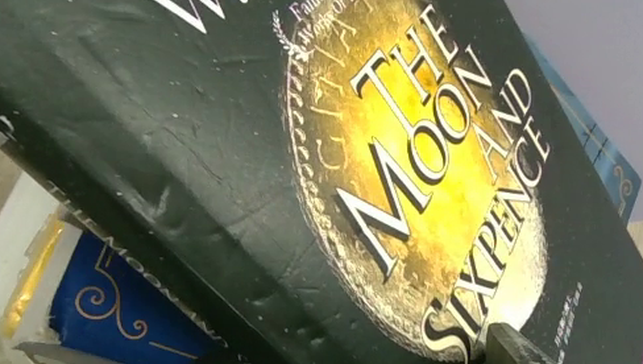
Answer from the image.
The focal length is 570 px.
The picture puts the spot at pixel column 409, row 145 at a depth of 5.8 inches.
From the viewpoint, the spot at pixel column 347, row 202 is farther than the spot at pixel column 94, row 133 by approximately 1.2 inches.
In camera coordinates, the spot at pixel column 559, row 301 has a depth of 7.0 inches.
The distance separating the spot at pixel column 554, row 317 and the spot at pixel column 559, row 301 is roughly 0.3 inches.
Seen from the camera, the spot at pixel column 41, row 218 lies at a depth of 17.5 inches.
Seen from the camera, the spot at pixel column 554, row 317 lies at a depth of 6.8 inches.
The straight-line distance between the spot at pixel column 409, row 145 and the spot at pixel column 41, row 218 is 14.7 inches.
